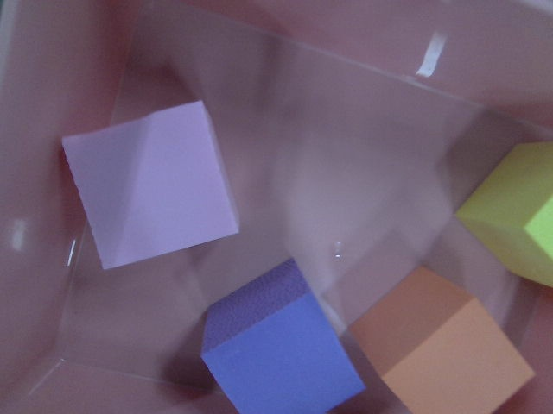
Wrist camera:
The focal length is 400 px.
<question>What's the distance from my viewpoint to the point at x=363, y=222 in cm? Just the number.</question>
<answer>29.4</answer>
<question>How far does the point at x=392, y=101 lie from the point of view of this shot in cm? Just the number.</question>
<answer>27.9</answer>
<question>camera to the point at x=524, y=100 distance pls
In cm, please. Just the number.</question>
<answer>24.4</answer>
<question>Work out how far the point at x=130, y=18 is from the camera's viewpoint. In cm, please. Just the number.</question>
<answer>23.5</answer>
<question>the point at x=162, y=119 vs the point at x=244, y=232, which is further away</question>
<answer>point at x=244, y=232</answer>
